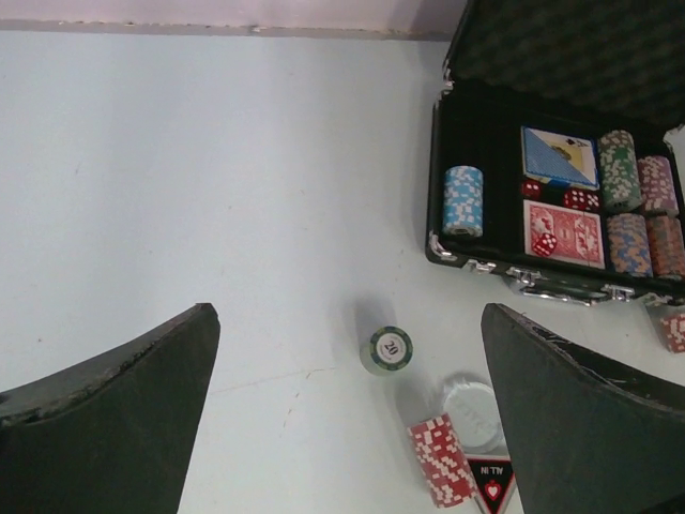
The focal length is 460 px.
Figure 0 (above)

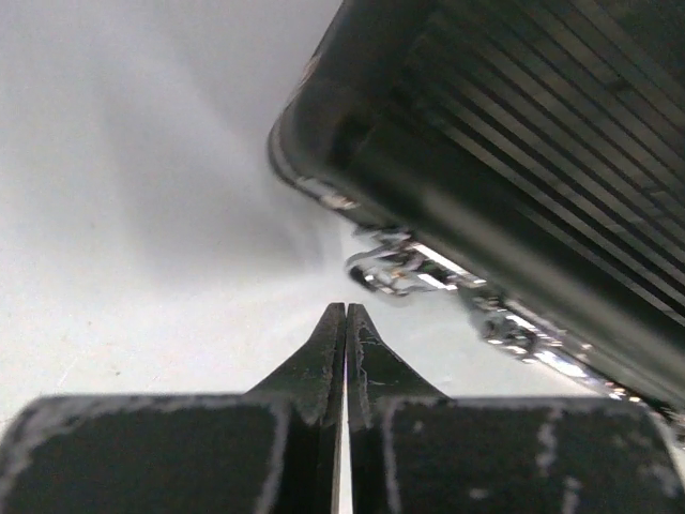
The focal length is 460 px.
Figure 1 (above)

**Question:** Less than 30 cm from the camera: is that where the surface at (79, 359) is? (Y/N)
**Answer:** Y.

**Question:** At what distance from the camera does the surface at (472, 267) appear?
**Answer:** 11.2 cm.

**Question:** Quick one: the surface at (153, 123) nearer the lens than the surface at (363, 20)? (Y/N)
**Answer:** N.

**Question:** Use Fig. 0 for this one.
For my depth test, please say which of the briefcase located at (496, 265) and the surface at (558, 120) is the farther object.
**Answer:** The surface at (558, 120).

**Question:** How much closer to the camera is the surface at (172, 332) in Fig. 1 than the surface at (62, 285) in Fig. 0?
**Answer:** 26.0 cm.

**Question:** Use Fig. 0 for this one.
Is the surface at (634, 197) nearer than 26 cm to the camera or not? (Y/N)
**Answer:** N.

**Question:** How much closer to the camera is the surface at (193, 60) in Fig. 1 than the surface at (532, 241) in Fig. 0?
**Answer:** 32.6 cm.

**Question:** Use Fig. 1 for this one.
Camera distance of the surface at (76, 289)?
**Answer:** 14.4 cm.

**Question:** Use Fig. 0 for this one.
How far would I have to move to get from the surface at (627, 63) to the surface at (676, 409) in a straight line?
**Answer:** 54.9 cm.

